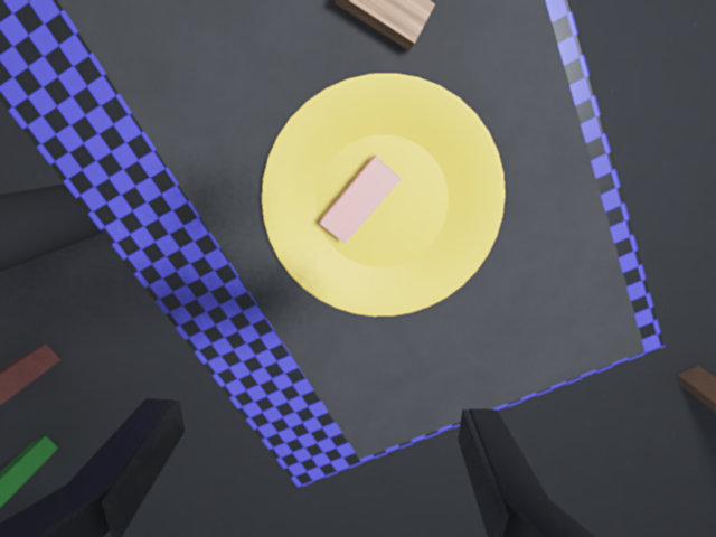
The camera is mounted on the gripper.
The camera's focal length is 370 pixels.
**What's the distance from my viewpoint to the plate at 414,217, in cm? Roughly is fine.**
40

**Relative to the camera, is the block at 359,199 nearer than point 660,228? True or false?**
true

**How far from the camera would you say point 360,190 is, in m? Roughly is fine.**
0.36

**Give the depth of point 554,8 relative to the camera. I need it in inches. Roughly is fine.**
13

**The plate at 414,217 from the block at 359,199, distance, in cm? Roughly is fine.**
7

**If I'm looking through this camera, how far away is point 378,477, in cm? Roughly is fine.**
158

